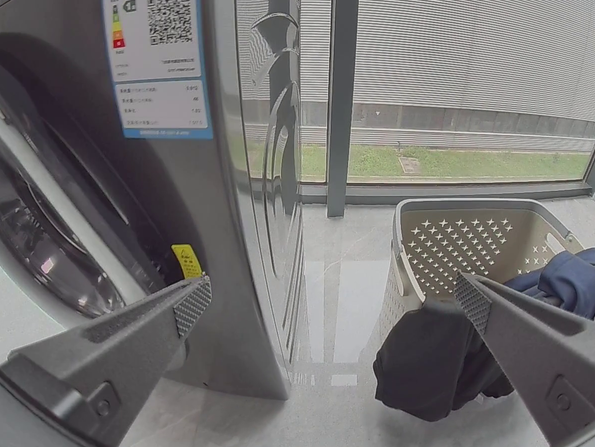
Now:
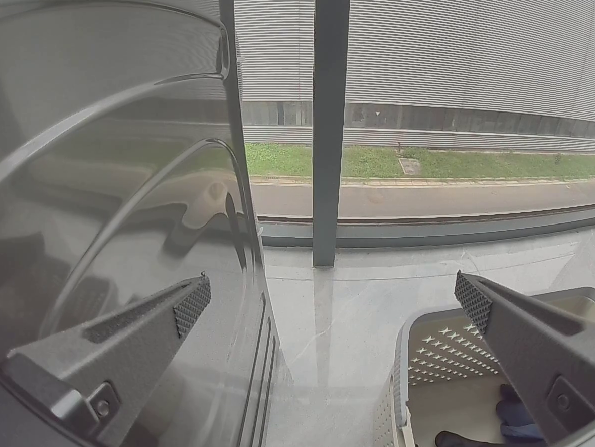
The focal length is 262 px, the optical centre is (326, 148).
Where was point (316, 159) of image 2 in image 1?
[333, 125]
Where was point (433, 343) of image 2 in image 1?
[419, 237]
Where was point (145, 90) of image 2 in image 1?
[287, 51]
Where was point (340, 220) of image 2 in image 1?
[349, 183]
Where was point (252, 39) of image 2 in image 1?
hidden
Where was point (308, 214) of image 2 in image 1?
[323, 177]
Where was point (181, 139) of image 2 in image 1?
[290, 77]
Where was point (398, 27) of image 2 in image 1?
[393, 30]
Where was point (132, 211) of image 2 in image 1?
[284, 94]
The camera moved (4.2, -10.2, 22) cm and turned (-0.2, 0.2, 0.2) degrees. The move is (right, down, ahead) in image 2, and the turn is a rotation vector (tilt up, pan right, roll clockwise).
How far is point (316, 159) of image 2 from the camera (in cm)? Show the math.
Match in image 1: (333, 125)
Lens distortion: small
Corrected for the turn = (333, 125) rotated by (0.2, -0.2, -0.2) degrees = (332, 124)
Parallax in y = 124 − 159 = -35 px
Pixels from centre = 124 − 148 = -24 px
Depth = (focal length × move down − pixels from centre × move ahead) ÷ parallax = (262 × (-10.2) − (-24) × 22) ÷ (-35) = (-2672.4 − (-528)) ÷ (-35) = -2144.4 ÷ (-35) = 61.3 cm
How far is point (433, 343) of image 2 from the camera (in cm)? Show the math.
Match in image 1: (419, 237)
Lens distortion: too large to triangulate
Depth by eye ≈ 32.2 cm
